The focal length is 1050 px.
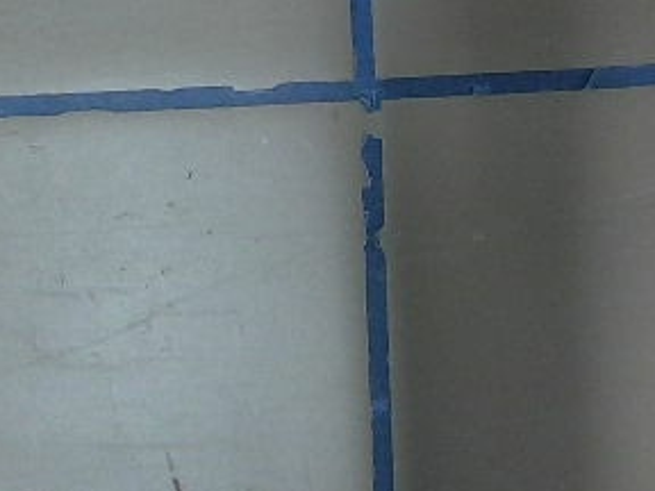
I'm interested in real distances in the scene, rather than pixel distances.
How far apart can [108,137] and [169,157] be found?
0.100 feet

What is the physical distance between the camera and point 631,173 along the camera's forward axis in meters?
0.50

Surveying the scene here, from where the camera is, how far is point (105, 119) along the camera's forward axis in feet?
1.60

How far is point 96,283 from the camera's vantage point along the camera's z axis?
508 mm

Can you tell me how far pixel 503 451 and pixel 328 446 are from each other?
0.09 meters

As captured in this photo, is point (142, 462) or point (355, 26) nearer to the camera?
point (355, 26)

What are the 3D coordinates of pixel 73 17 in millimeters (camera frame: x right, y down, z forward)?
(-118, -106, 477)

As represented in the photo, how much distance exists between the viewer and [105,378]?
520 millimetres

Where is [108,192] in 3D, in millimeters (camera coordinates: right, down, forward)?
(-104, -25, 497)

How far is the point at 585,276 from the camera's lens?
0.51 metres

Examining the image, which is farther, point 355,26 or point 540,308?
point 540,308

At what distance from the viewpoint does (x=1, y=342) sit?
0.51 m

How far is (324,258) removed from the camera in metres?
0.51

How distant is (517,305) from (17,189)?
0.25m

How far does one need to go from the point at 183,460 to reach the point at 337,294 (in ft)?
0.38

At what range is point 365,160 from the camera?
1.631 ft

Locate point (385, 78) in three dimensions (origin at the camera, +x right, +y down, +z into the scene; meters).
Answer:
(0.027, -0.078, 0.488)

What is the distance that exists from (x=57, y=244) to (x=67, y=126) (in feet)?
0.19

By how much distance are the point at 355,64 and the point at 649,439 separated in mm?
234

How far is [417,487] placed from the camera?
1.767 feet

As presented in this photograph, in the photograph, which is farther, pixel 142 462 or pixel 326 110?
pixel 142 462
